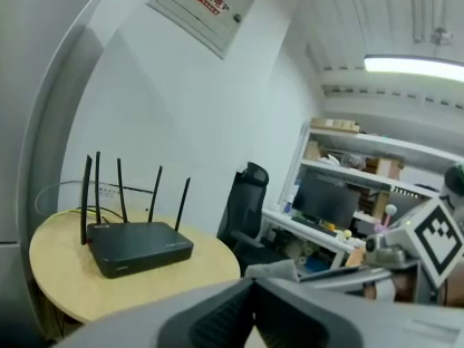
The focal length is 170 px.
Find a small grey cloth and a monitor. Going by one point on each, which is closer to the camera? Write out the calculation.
Small grey cloth: pixel (284, 269), depth ≈ 15.2 cm
Monitor: pixel (319, 199), depth ≈ 159.4 cm
Compare the depths: 15.2 < 159.4
Closer: small grey cloth
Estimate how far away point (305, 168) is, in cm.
212.3
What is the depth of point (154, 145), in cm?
68.0
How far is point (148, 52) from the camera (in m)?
0.514
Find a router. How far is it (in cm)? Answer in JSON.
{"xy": [125, 247], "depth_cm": 31.4}
